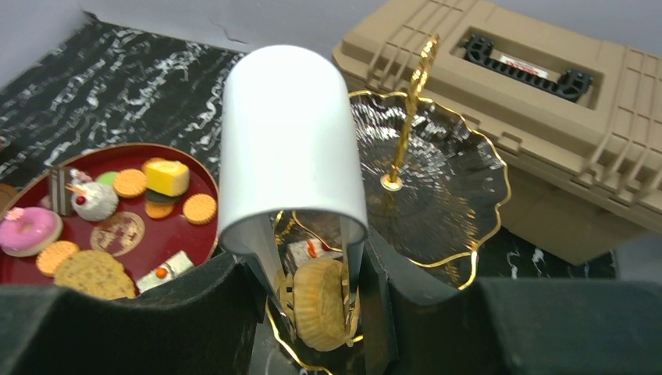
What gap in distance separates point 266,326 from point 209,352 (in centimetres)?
38.6

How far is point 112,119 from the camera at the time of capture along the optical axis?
608 millimetres

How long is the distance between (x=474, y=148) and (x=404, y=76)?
0.187 metres

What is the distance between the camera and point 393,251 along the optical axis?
10.6 centimetres

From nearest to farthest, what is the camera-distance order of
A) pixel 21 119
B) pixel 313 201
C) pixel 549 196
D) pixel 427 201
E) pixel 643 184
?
1. pixel 313 201
2. pixel 427 201
3. pixel 643 184
4. pixel 549 196
5. pixel 21 119

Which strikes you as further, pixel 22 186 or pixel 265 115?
pixel 22 186

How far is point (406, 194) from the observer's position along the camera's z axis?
24.9 centimetres

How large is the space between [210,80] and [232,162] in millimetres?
669

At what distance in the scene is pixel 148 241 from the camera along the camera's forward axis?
475 millimetres

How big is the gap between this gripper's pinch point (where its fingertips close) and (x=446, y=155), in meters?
0.149

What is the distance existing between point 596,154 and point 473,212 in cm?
20.6

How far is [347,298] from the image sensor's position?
0.134m

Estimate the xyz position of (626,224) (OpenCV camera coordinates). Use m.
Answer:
(0.336, 0.038, 0.381)

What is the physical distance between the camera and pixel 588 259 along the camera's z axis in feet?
1.513

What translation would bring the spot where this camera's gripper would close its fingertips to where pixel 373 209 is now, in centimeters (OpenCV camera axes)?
(3.8, -0.4, 9.9)

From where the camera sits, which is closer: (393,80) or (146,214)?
(393,80)

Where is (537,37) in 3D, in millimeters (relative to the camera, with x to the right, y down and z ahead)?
(267, -198, 434)

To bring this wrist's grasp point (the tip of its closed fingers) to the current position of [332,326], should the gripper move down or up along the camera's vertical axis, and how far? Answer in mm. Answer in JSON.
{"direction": "down", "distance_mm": 34}

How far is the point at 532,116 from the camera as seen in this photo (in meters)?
0.360

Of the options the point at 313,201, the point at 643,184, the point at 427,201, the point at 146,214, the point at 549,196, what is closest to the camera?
the point at 313,201

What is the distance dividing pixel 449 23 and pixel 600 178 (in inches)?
10.25

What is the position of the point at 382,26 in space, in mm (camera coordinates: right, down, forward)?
(64, -209, 430)

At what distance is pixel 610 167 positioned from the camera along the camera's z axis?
339 millimetres

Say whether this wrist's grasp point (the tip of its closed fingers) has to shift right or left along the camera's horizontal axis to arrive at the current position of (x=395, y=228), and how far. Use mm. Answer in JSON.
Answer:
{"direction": "right", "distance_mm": 52}

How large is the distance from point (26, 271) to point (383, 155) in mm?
494

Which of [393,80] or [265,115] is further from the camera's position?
[393,80]

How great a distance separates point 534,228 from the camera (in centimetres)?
47.3
